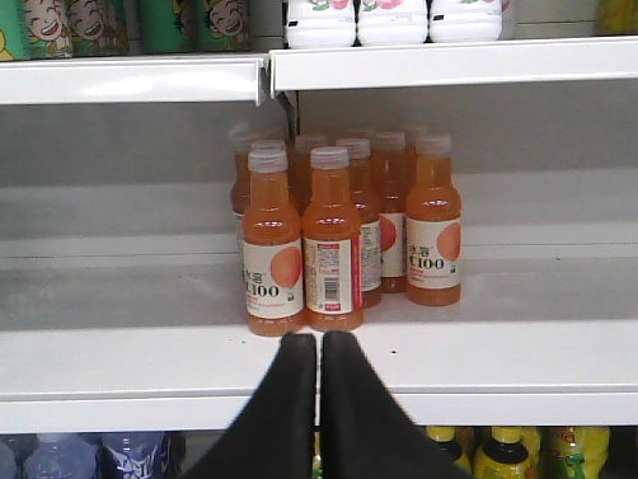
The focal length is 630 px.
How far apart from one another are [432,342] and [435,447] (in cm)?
59.1

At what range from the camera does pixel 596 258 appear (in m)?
0.875

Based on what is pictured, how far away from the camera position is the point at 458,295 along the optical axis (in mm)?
749

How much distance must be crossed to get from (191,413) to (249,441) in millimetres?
528

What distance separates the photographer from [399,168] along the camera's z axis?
74.5 centimetres

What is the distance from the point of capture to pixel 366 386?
0.095m

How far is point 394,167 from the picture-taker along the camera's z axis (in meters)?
0.744

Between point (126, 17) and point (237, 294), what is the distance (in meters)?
0.380

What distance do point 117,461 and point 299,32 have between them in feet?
1.767

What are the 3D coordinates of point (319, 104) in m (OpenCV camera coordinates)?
(0.000, -0.180, 0.838)

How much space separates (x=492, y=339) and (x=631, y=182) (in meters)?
0.358

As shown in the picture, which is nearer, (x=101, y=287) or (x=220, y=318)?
(x=220, y=318)

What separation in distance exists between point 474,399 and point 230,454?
525 mm

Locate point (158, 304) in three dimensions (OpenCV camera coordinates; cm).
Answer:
(-19.6, 7.9, 77.0)

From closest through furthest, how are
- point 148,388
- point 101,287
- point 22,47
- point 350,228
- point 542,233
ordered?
1. point 22,47
2. point 148,388
3. point 350,228
4. point 101,287
5. point 542,233

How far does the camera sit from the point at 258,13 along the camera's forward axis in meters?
0.775

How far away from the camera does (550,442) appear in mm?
758

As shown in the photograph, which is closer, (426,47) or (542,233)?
(426,47)

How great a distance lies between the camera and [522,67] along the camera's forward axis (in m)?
0.471

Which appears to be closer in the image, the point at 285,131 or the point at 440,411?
the point at 440,411

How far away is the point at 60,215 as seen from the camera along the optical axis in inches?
34.71

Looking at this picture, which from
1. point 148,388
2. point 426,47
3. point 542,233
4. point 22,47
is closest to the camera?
point 426,47

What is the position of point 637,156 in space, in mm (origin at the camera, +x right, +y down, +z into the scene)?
(421, -110, 841)
